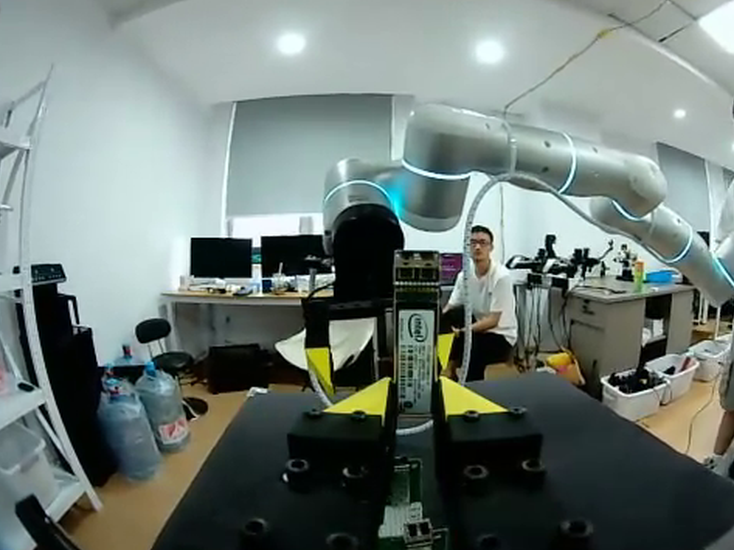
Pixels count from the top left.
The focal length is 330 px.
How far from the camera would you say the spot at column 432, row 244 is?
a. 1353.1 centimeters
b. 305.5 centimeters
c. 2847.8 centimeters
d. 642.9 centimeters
b. 305.5 centimeters
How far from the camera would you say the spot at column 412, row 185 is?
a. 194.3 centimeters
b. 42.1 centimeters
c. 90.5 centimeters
b. 42.1 centimeters
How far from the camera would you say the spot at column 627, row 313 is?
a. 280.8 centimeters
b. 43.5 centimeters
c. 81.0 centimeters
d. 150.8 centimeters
d. 150.8 centimeters
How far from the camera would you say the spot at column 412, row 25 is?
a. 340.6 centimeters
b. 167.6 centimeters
b. 167.6 centimeters
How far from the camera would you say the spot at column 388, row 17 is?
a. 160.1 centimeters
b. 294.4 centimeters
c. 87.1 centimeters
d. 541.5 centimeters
a. 160.1 centimeters
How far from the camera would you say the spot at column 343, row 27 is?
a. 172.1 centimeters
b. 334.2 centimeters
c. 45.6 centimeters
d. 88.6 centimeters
a. 172.1 centimeters
